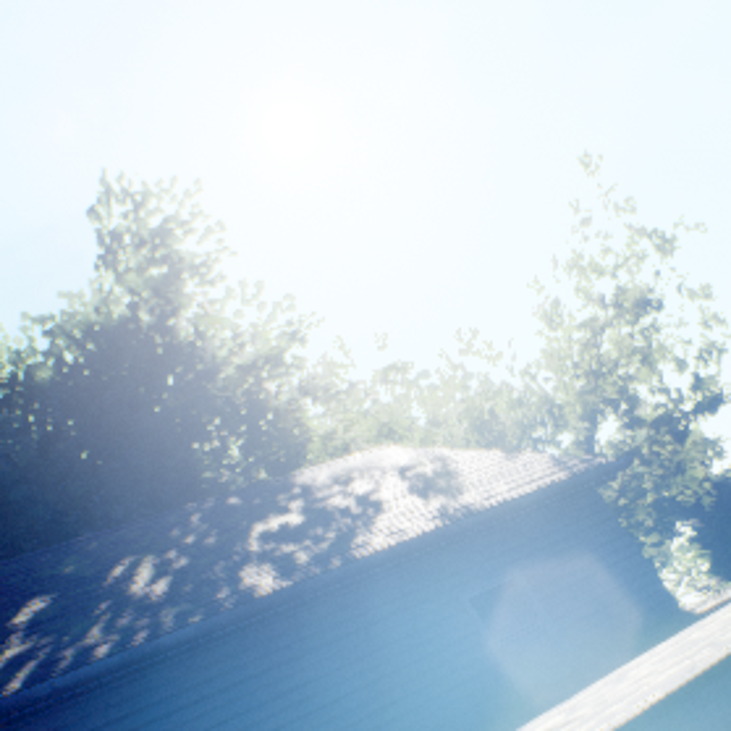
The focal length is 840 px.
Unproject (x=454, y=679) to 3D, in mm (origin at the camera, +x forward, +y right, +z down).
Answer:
(9734, 1081, 3869)

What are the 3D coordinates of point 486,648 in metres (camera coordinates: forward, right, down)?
(10.12, 1.53, 3.62)

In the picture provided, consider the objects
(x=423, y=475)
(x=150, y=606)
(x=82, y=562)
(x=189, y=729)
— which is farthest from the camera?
(x=423, y=475)

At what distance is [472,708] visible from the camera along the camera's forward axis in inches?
375

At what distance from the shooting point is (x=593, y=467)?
12.3 m

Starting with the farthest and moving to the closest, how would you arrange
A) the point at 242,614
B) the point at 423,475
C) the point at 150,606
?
the point at 423,475 → the point at 150,606 → the point at 242,614

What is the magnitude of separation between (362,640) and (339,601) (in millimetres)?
583

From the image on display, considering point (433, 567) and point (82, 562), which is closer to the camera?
point (433, 567)

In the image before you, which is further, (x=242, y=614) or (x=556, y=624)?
(x=556, y=624)

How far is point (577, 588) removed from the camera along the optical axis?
1107 centimetres

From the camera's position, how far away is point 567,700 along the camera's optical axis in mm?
6853

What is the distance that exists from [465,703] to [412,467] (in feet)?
20.7

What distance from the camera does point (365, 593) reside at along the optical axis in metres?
10.3

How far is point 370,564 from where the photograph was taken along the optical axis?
10.1m

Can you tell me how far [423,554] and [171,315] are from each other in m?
18.2

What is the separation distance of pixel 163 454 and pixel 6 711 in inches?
596

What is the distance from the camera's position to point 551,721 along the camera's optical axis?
19.6 ft

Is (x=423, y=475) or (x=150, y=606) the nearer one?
(x=150, y=606)

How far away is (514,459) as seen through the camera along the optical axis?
1417cm

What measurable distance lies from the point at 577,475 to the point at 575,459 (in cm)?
128

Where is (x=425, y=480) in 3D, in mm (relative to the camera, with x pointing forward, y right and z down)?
(14070, 1057, 2011)

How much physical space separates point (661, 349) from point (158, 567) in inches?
571

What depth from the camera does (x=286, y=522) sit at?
13225 millimetres
